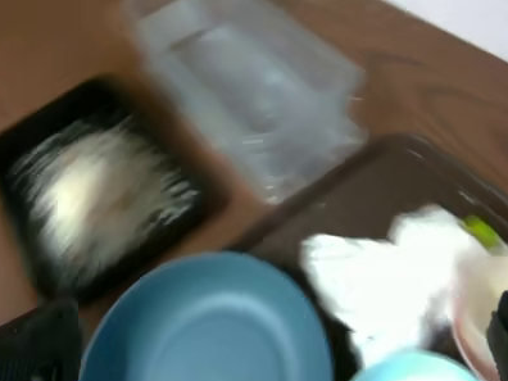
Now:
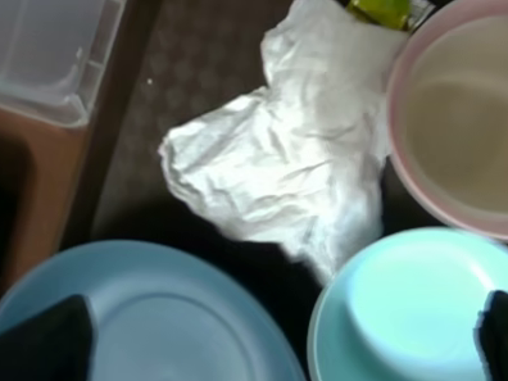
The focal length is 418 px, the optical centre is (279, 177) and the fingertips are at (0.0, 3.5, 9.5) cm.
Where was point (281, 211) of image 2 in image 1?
[364, 313]
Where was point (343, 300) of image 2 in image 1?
out of view
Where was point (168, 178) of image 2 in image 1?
[302, 258]
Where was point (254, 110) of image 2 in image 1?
[374, 250]
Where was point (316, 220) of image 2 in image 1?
[381, 331]
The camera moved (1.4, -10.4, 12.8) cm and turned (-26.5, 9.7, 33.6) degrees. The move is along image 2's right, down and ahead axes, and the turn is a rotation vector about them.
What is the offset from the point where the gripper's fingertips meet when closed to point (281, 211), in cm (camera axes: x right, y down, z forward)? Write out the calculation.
Match in image 1: (364, 313)
Lens distortion: small
Corrected for the turn = (364, 313) rotated by (26.5, -9.7, -33.6) degrees = (297, 77)
Disparity in y = 77 - 211 = -134 px
Pixels from centre = 77 - 177 = -100 px
Depth = (focal length × move down - pixels from centre × move ahead) / disparity = (418 × (-10.4) - (-100) × 12.8) / (-134) = (-4347.2 - (-1280)) / (-134) = -3067.2 / (-134) = 22.9 cm
Right of the camera = (x - centre x) × depth / focal length = (281 - 279) × 22.9 / 418 = 0.1 cm
Down from the camera = (y - centre y) × depth / focal length = (211 - 177) × 22.9 / 418 = 1.9 cm
Offset = (right, down, depth) - fingertips = (0.1, 1.9, 22.9) - (0.0, 3.5, 9.5) = (0.1, -1.6, 13.4) cm
Between the fingers? no
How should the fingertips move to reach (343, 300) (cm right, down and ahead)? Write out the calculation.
Match in image 1: out of view, so can't triangulate
Estimated depth ≈ 24.4 cm
Right of the camera = (x - centre x) × depth / focal length = (343 - 279) × 24.4 / 418 = 3.7 cm
Down from the camera = (y - centre y) × depth / focal length = (300 - 177) × 24.4 / 418 = 7.2 cm
Offset = (right, down, depth) - fingertips = (3.7, 7.2, 24.4) - (0.0, 3.5, 9.5) = (3.7, 3.7, 14.9) cm
Between the fingers? no
